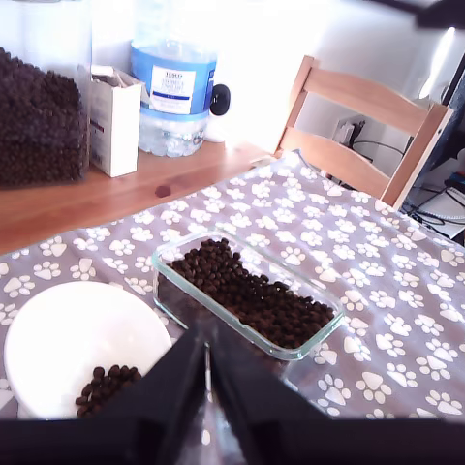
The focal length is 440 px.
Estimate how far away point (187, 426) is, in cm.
9.6
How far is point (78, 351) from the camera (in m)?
0.366
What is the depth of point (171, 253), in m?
0.487
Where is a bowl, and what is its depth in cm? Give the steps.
Location: (74, 328)
Edges: (11, 383), (142, 302)
Span in pixels = sqrt((142 - 11)^2 + (383 - 302)^2) = 154 px
Real span ≈ 12.6 cm
Depth = focal length * real span / span in pixels = 440 * 12.6 / 154 = 36.0 cm
